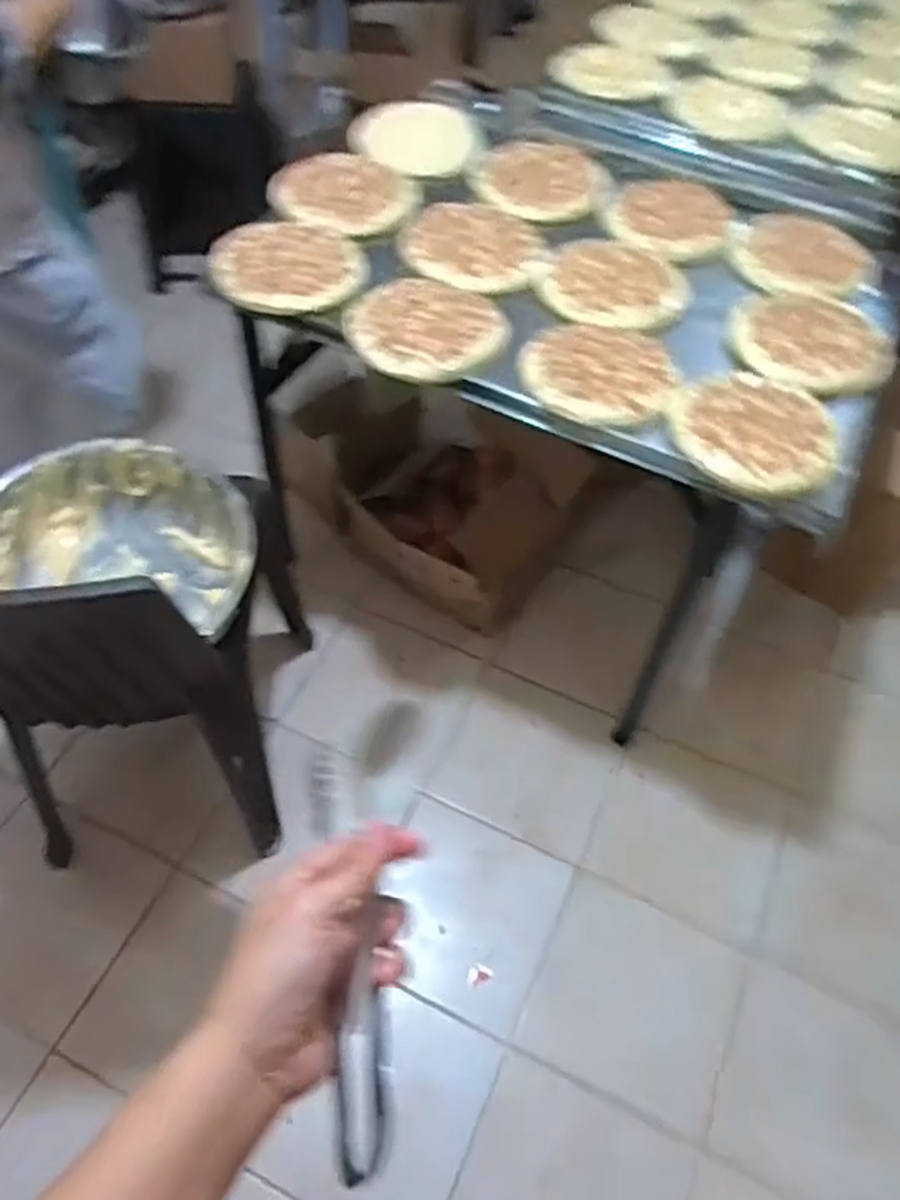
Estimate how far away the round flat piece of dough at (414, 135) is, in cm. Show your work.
Edges: (346, 139), (481, 139)
True size ≈ 22.2 cm
Size in pixels = 481 − 346 = 135 px
Focal length ≈ 850 px
Distance from the camera = focal length × true size / size in pixels = 850 × 22.2 / 135 = 139.8 cm
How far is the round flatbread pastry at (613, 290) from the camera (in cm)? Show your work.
Edges: (540, 274), (691, 299)
True size ≈ 22.4 cm
Size in pixels = √((691 − 540)² + (299 − 274)²) = 153 px
Distance from the camera = focal length × true size / size in pixels = 850 × 22.4 / 153 = 124.4 cm
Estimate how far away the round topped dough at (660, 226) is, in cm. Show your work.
Edges: (615, 192), (726, 239)
True size ≈ 19.2 cm
Size in pixels = √((726 − 615)² + (239 − 192)²) = 121 px
Distance from the camera = focal length × true size / size in pixels = 850 × 19.2 / 121 = 134.9 cm
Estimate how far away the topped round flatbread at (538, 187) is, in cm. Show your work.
Edges: (471, 178), (606, 188)
True size ≈ 22.4 cm
Size in pixels = √((606 − 471)² + (188 − 178)²) = 135 px
Distance from the camera = focal length × true size / size in pixels = 850 × 22.4 / 135 = 141.0 cm
